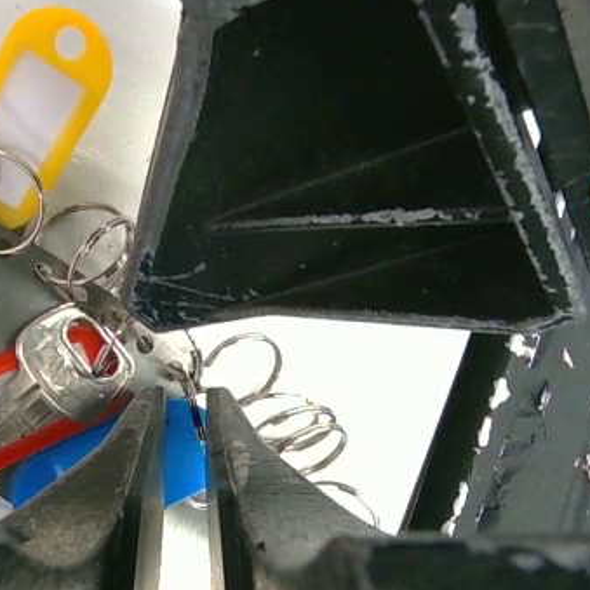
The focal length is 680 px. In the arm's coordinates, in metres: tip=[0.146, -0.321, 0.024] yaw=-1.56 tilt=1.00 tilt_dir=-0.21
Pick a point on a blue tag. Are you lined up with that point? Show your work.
Blue tag: at (185, 455)
Going straight down, the gripper lands at: (174, 400)
Offset right in the picture ≈ 0.002 m
Offset up in the picture ≈ -0.012 m
Picture right, in the arm's axes = (cos(yaw), sin(yaw)) = (cos(-1.56), sin(-1.56)) = (0.011, -1.000)
Picture up, in the arm's axes = (-sin(yaw), cos(yaw)) = (1.000, 0.011)
Move = offset right × picture right + offset up × picture up = 0.002 × (0.011, -1.000) + (-0.012) × (1.000, 0.011) = (-0.012, -0.002) m
Goal = tip + move = (0.146, -0.321) + (-0.012, -0.002) = (0.134, -0.323) m
Length of the move = √((-0.012)² + (-0.002)²) = 0.012 m
Lined up (within 0.02 m)? 0.012 < 0.02, so yes
